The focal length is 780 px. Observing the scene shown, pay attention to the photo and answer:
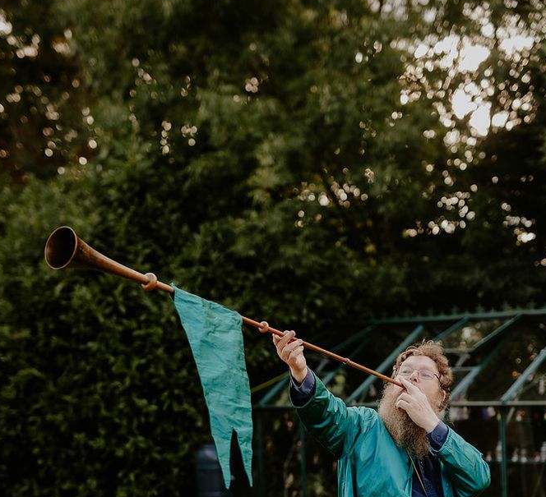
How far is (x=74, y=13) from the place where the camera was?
9.64 metres

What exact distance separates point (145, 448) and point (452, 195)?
15.6 feet

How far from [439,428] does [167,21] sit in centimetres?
704

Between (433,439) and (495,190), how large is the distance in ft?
22.1

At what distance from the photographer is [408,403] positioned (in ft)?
10.5

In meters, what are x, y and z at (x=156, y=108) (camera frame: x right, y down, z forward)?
(-1.36, -1.65, 9.19)

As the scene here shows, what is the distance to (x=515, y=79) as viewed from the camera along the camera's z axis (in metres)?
8.74

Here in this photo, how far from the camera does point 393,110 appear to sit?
8.63 m

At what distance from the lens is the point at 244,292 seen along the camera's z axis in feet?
28.3

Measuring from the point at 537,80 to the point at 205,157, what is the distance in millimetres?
3784

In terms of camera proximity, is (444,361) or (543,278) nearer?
(444,361)

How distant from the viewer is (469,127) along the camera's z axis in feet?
31.5

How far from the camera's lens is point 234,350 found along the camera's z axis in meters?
3.40

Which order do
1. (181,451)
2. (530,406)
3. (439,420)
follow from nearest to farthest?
(439,420) → (530,406) → (181,451)

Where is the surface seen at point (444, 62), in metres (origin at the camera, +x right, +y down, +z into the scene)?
(1.99, -2.16, 9.08)

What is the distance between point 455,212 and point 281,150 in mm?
2541

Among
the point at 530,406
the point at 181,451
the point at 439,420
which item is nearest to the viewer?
the point at 439,420

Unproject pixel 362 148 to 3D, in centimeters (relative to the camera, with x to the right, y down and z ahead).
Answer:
(101, -113, 884)

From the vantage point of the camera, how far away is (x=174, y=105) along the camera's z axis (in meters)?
9.14

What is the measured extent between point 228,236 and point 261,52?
2.17 metres

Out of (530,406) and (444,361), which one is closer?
(444,361)

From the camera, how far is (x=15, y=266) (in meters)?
8.71

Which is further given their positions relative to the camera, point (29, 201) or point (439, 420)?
point (29, 201)
